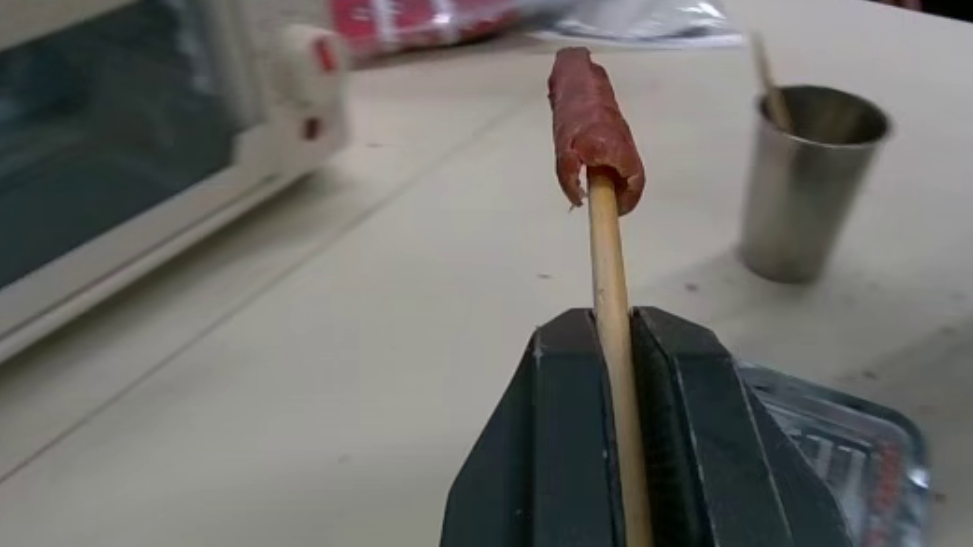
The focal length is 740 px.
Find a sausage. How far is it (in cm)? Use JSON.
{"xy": [592, 137], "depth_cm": 12.5}
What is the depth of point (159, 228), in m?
0.309
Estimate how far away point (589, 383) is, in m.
0.074
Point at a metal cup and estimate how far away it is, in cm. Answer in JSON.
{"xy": [805, 178], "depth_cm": 33.5}
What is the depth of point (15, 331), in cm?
27.6
